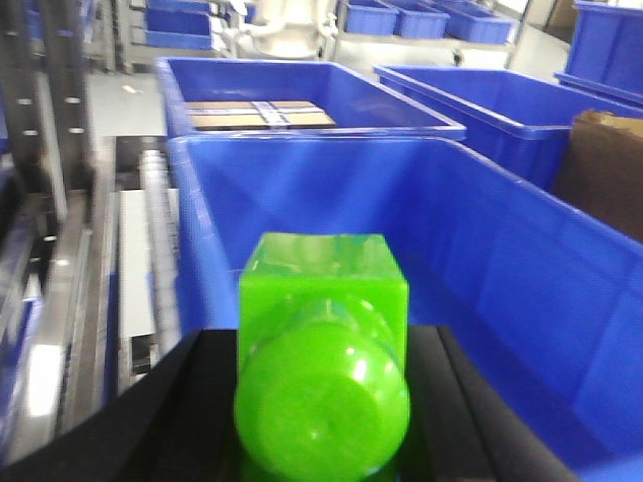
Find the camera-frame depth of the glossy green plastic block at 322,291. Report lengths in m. 0.089
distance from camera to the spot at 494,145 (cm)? 71.7
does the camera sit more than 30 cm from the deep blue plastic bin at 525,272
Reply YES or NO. YES
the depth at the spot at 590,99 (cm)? 94.3
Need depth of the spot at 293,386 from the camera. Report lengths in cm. 7.6
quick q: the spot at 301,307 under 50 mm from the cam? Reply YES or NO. NO
